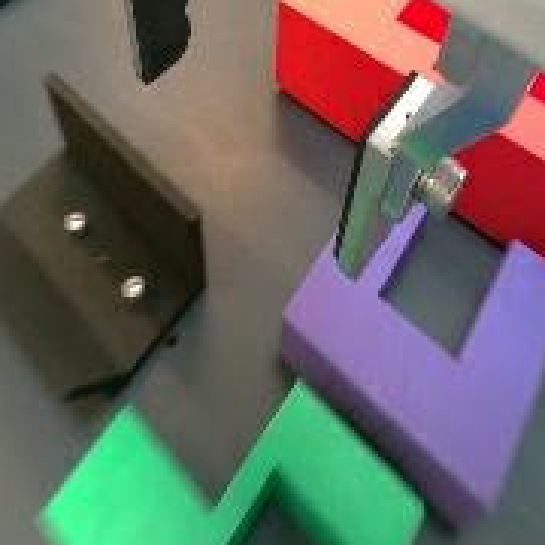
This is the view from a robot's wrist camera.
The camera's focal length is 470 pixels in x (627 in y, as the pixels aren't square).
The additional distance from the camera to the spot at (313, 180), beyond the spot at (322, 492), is one hundred five millimetres.
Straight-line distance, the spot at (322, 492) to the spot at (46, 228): one hundred eighty-five millimetres.
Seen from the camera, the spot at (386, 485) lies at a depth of one hundred ninety-one millimetres.
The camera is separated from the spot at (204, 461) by two hundred twenty millimetres.
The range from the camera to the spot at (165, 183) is two hundred twenty-five millimetres.
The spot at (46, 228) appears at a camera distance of two hundred sixty-one millimetres.
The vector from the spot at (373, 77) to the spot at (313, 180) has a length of fifty-seven millimetres.
